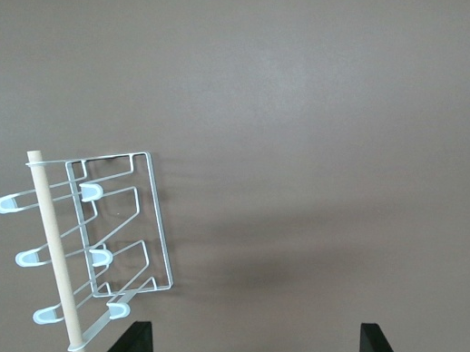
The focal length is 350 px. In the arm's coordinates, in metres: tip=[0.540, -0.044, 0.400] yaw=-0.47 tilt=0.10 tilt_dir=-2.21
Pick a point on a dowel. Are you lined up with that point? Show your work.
Dowel: at (34, 155)
Spot straight below the gripper: (278, 187)
Gap right in the image ≈ -0.259 m
Gap up in the image ≈ 0.070 m
Image right, in the arm's axes = (cos(yaw), sin(yaw)) = (cos(-0.47), sin(-0.47)) = (0.892, -0.453)
Image up, in the arm's axes = (-sin(yaw), cos(yaw)) = (0.453, 0.892)
Move = gap right × image right + gap up × image up = -0.259 × (0.892, -0.453) + 0.070 × (0.453, 0.892) = (-0.199, 0.180) m
New position = tip + move = (0.540, -0.044) + (-0.199, 0.180) = (0.341, 0.136) m
Distance to move = √((-0.199)² + 0.180²) = 0.268 m
Lined up (within 0.02 m)? 0.268 ≥ 0.02, so no
